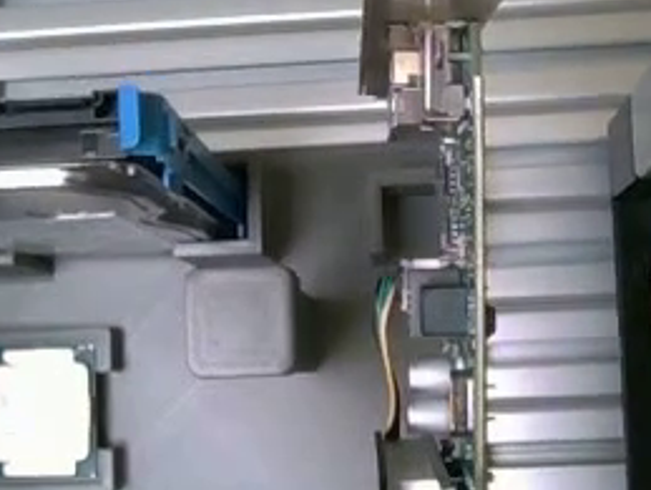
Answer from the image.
(1) processor visible? Reply YES or NO.
Solution: YES
